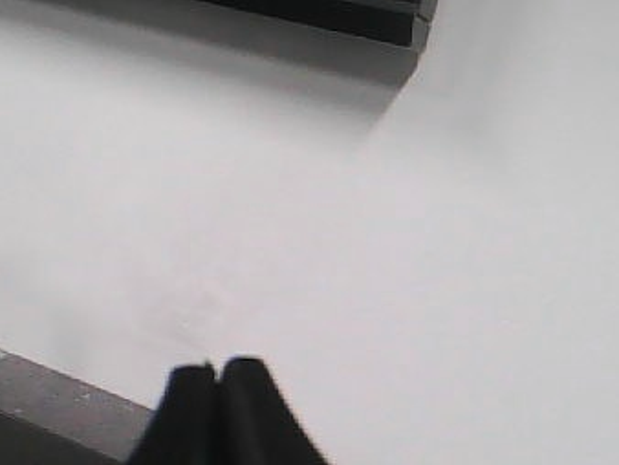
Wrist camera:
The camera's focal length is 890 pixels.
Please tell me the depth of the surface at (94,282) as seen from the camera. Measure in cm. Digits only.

69.3

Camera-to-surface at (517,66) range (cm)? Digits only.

58.3

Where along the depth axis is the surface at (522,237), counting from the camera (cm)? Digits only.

59.6

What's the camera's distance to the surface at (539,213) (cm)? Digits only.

59.1

